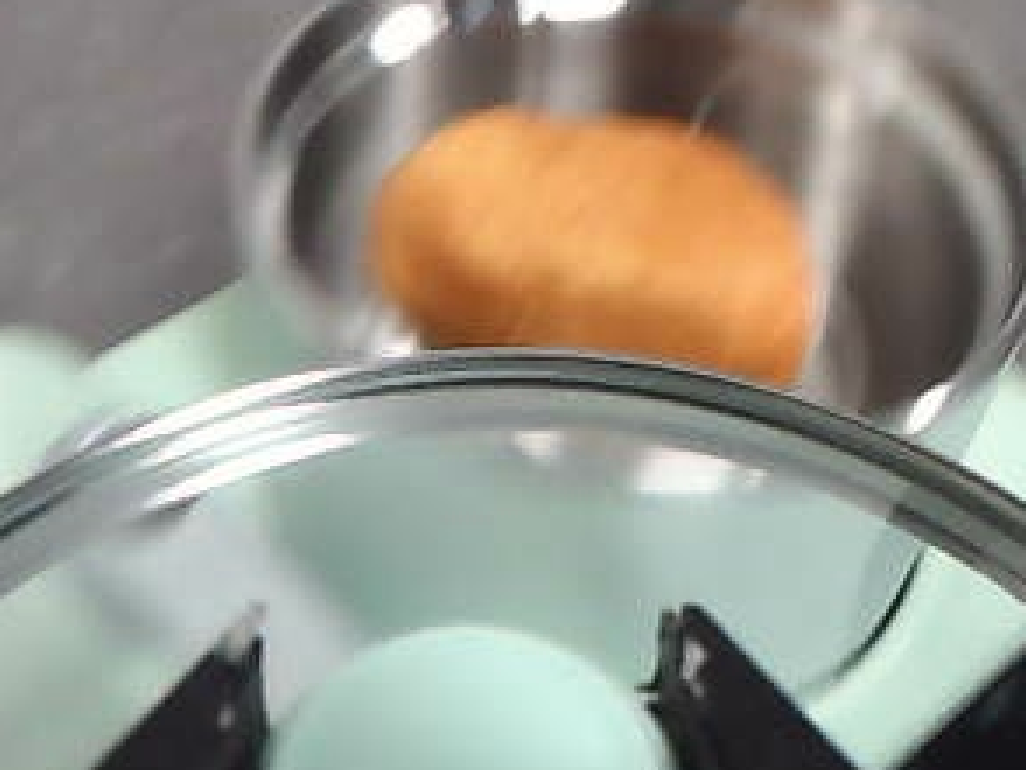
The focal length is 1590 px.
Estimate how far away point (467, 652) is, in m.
0.109
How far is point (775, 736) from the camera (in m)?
0.099
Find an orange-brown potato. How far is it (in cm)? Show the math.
Pixel: (628, 236)
Edges: (376, 212), (811, 261)
Span in pixels = sqrt((811 - 376)^2 + (261 - 212)^2) = 438 px
Actual span ≈ 8.7 cm
Depth = focal length * actual span / span in pixels = 1590 * 8.7 / 438 = 31.6 cm
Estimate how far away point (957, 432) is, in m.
0.287
